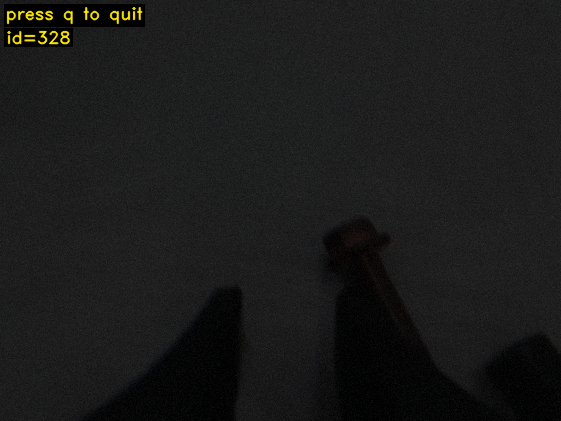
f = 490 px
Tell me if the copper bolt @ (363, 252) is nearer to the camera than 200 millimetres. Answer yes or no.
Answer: Yes
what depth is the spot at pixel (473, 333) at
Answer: About 132 millimetres
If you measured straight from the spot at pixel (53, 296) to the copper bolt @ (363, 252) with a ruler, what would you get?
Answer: About 95 millimetres
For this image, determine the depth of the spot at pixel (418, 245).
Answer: About 141 millimetres
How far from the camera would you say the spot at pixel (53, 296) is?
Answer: About 152 millimetres
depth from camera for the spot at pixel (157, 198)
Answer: About 157 millimetres
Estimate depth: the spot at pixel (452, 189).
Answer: About 145 millimetres
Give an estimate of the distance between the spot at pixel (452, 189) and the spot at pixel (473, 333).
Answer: About 41 millimetres
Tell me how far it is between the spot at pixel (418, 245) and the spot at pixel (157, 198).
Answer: About 83 millimetres
